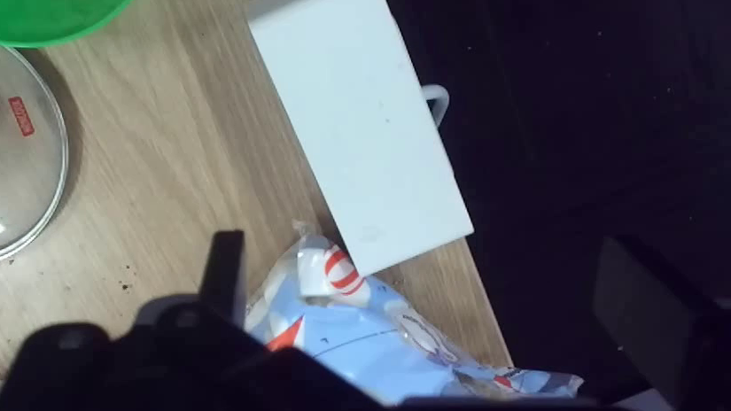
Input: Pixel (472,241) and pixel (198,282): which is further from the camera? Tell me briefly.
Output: Of pixel (472,241) and pixel (198,282), the one sitting further away is pixel (472,241).
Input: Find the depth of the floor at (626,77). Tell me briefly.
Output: Looking through the camera, the floor at (626,77) is about 1259 mm away.
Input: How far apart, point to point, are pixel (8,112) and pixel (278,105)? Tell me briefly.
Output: The actual distance between pixel (8,112) and pixel (278,105) is close to 175 mm.
